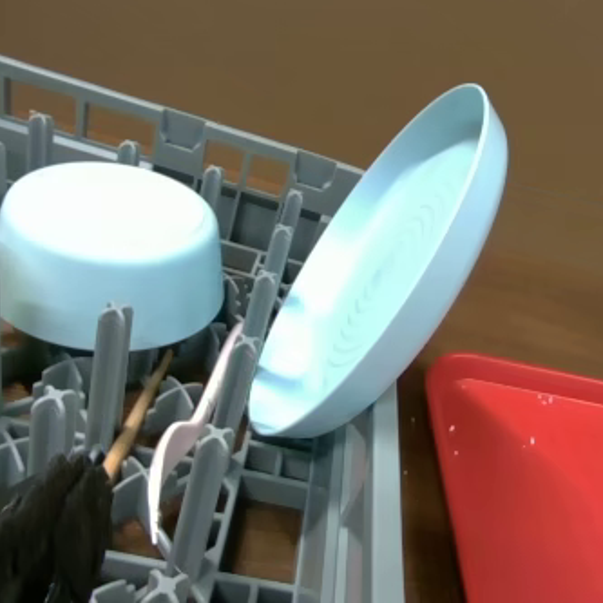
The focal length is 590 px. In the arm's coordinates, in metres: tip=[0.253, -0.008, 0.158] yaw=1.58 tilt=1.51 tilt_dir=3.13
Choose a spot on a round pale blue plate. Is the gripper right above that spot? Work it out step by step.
Round pale blue plate: pixel (388, 265)
Going straight down, the gripper lands: below the image
Error right in the image ~ 0.020 m
Error up in the image ~ 0.194 m
Image right, in the arm's axes = (cos(yaw), sin(yaw)) = (cos(1.58), sin(1.58)) = (-0.009, 1.000)
Image up, in the arm's axes = (-sin(yaw), cos(yaw)) = (-1.000, -0.009)
Move = error right * image right + error up * image up = 0.020 * (-0.009, 1.000) + 0.194 * (-1.000, -0.009) = (-0.194, 0.018) m
Target = tip + move = (0.253, -0.008) + (-0.194, 0.018) = (0.059, 0.010) m
Length of the move = sqrt((-0.194)**2 + 0.018**2) = 0.195 m
Lined up (within 0.02 m)? 0.195 >= 0.02, so no
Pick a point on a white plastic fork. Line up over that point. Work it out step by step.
White plastic fork: pixel (183, 431)
Going straight down, the gripper lands: below the image
Error right in the image ~ -0.049 m
Error up in the image ~ 0.118 m
Image right, in the arm's axes = (cos(yaw), sin(yaw)) = (cos(1.58), sin(1.58)) = (-0.009, 1.000)
Image up, in the arm's axes = (-sin(yaw), cos(yaw)) = (-1.000, -0.009)
Move = error right * image right + error up * image up = -0.049 * (-0.009, 1.000) + 0.118 * (-1.000, -0.009) = (-0.118, -0.050) m
Target = tip + move = (0.253, -0.008) + (-0.118, -0.050) = (0.135, -0.058) m
Length of the move = sqrt((-0.118)**2 + (-0.050)**2) = 0.128 m
Lined up before moving (within 0.02 m)? 0.128 >= 0.02, so no
